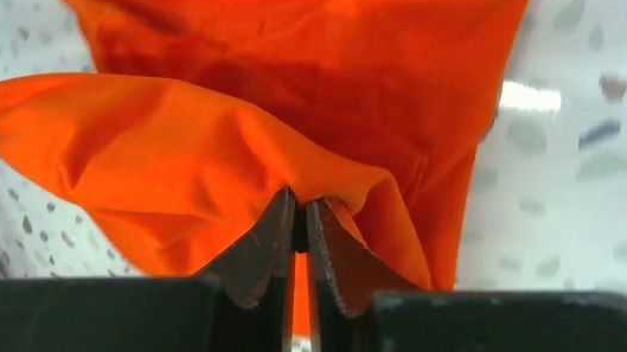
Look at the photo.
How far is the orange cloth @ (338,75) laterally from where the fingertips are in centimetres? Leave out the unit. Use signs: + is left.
-1.7
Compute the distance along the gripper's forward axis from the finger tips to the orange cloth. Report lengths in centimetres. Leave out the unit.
8.6
